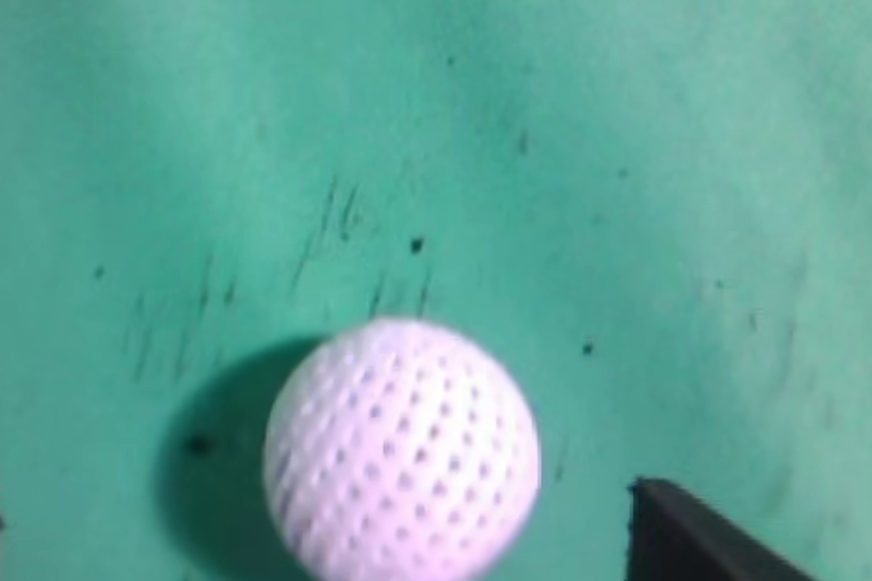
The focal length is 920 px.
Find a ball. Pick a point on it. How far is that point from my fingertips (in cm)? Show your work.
Where the fingertips would meet: pixel (303, 467), depth: about 12.1 cm
Ball: pixel (403, 457), depth: about 13.3 cm
Ahead = object depth - fingertip depth = 13.3 - 12.1 = 1.2 cm
Right of the fingertips: about 1.4 cm
Down from the fingertips: about 0.1 cm
Total distance = sqrt(ahead^2 + right^2 + down^2) = sqrt(1.2^2 + 1.4^2 + 0.1^2) = 1.8 cm
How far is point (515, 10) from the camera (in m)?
0.165
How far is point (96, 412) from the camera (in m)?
0.165
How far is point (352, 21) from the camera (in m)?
0.164
